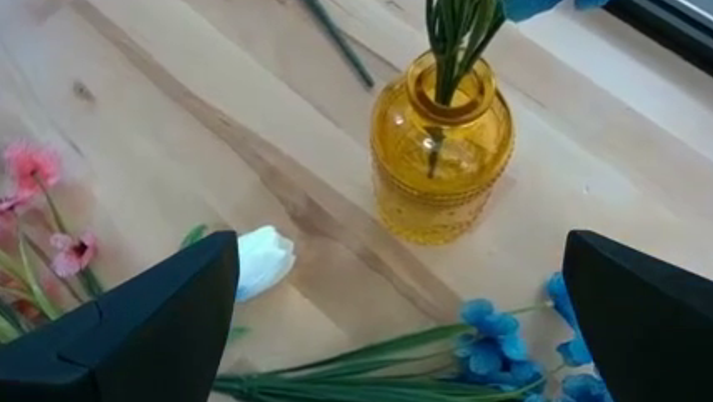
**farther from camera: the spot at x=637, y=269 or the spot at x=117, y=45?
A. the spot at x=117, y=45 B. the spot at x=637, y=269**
A.

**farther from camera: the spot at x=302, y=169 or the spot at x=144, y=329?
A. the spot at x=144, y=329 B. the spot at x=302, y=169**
B.

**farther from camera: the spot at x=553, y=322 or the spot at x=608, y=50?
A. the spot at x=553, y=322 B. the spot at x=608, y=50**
B.

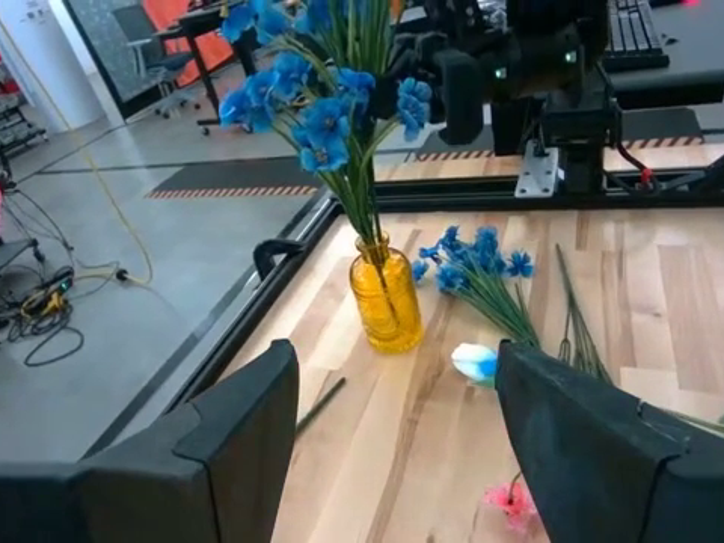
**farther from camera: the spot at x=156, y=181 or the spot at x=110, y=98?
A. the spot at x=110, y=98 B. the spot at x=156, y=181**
A.

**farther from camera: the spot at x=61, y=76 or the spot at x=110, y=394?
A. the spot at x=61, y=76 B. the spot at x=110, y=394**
A.

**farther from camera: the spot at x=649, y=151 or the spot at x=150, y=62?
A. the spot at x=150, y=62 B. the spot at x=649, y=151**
A.

